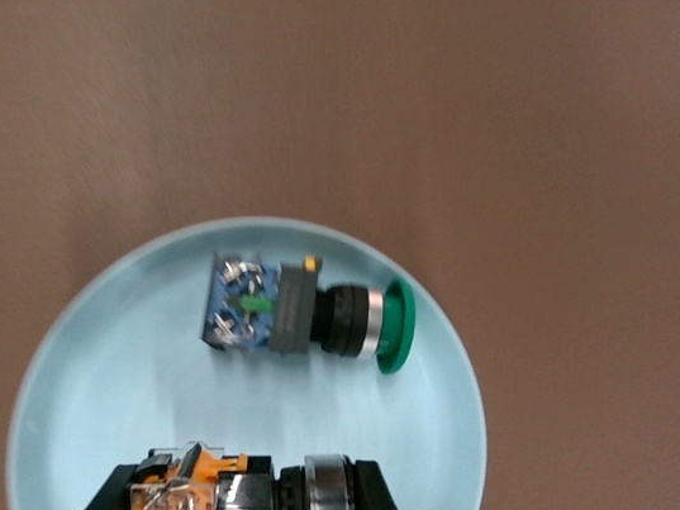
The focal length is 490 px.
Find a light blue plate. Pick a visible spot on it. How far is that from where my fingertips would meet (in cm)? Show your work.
Where the fingertips would meet: at (248, 483), depth: about 16.4 cm
Light blue plate: at (124, 381), depth: about 19.8 cm
Ahead = object depth - fingertip depth = 19.8 - 16.4 = 3.4 cm
Right of the fingertips: about -5.2 cm
Down from the fingertips: about -2.8 cm
Total distance = sqrt(ahead^2 + right^2 + down^2) = sqrt(3.4^2 + (-5.2)^2 + (-2.8)^2) = 6.8 cm
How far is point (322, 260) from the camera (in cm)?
20.3
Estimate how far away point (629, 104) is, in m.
0.238
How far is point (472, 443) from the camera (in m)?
0.203
